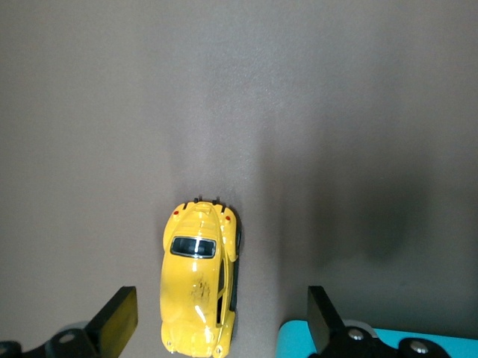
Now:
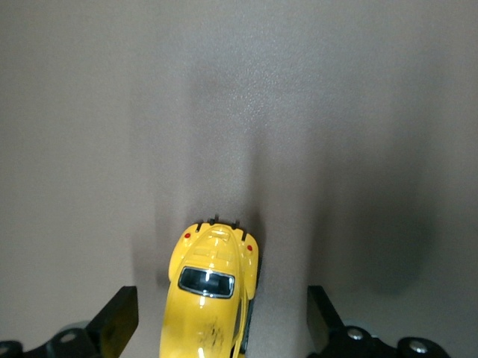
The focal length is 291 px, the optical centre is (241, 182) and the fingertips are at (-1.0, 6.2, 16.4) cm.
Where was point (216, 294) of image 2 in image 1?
[201, 255]
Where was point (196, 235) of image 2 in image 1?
[183, 212]
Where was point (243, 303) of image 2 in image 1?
[225, 263]
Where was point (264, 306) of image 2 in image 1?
[248, 268]
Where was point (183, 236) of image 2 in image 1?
[173, 213]
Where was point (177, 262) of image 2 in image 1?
[169, 234]
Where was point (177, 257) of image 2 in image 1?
[169, 230]
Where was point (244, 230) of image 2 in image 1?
[223, 204]
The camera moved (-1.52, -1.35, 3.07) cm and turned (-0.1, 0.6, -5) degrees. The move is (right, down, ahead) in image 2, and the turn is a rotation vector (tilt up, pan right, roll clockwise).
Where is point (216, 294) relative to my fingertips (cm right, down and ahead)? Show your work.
In image 1: (201, 255)
Lens distortion: small
Without the rotation = (201, 255) rotated by (0.1, -0.6, 5) degrees = (192, 251)
Shift in y = 251 − 294 = -43 px
Pixels from centre = 251 − 182 = 69 px
Depth = (focal length × move down − pixels from centre × move ahead) ÷ shift = (291 × (-1.35) − 69 × 3.07) ÷ (-43) = (-392.85 − 211.83) ÷ (-43) = -604.68 ÷ (-43) = 14.1 cm
Right of the camera = (x − centre x) × depth ÷ focal length = (216 − 241) × 14.1 ÷ 291 = -1.2 cm
Down from the camera = (y − centre y) × depth ÷ focal length = (294 − 182) × 14.1 ÷ 291 = 5.4 cm
From the fingertips = (right, down, depth) − fingertips = (-1.2, 5.4, 14.1) − (-1.0, 6.2, 16.4) = (-0.2, -0.8, -2.3) cm
Between the fingers? yes
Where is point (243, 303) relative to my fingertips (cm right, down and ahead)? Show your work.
In image 1: (225, 263)
Lens distortion: small
Without the rotation = (225, 263) rotated by (0.1, -0.6, 5) degrees = (215, 261)
Shift in y = 261 − 303 = -42 px
Pixels from centre = 261 − 182 = 79 px
Depth = (focal length × move down − pixels from centre × move ahead) ÷ shift = (291 × (-1.35) − 79 × 3.07) ÷ (-42) = (-392.85 − 242.53) ÷ (-42) = -635.38 ÷ (-42) = 15.1 cm
Right of the camera = (x − centre x) × depth ÷ focal length = (243 − 241) × 15.1 ÷ 291 = 0.1 cm
Down from the camera = (y − centre y) × depth ÷ focal length = (303 − 182) × 15.1 ÷ 291 = 6.3 cm
From the fingertips = (right, down, depth) − fingertips = (0.1, 6.3, 15.1) − (-1.0, 6.2, 16.4) = (1.1, 0.1, -1.3) cm
Between the fingers? yes
